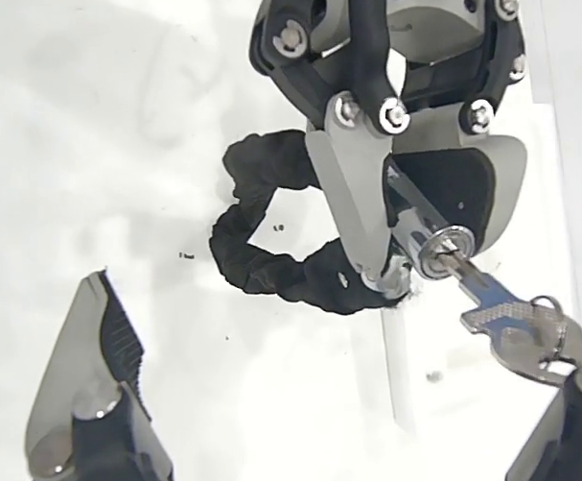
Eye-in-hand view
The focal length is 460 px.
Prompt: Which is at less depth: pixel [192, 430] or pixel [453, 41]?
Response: Pixel [453, 41].

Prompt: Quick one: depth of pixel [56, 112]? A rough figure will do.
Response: 378 millimetres.

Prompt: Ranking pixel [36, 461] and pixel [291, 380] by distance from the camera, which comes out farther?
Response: Pixel [291, 380].

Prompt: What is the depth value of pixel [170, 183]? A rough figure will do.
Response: 399 millimetres.

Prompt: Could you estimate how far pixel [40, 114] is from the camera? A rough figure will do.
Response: 376 millimetres.

